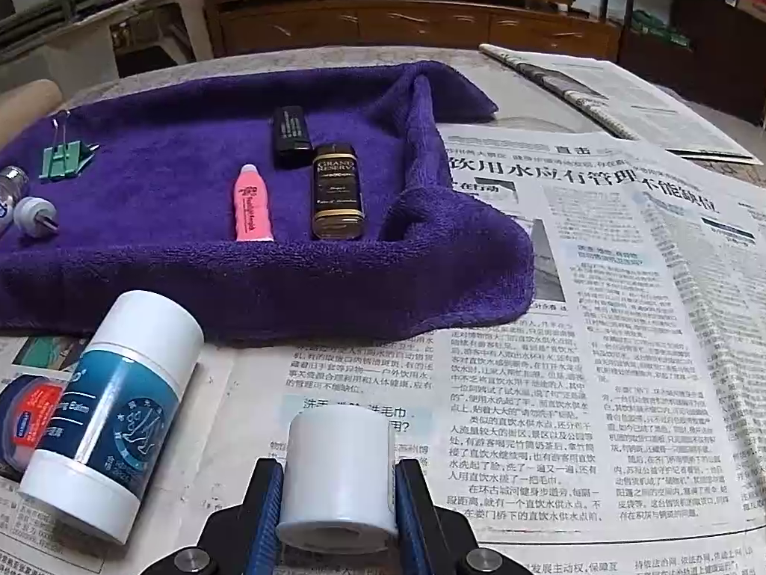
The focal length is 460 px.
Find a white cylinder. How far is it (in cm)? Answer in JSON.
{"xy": [338, 481], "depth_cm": 10.0}
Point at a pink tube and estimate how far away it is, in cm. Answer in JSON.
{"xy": [251, 208], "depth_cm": 19.8}
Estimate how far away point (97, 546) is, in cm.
12.2
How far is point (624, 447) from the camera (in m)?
0.129
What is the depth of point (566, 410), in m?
0.140
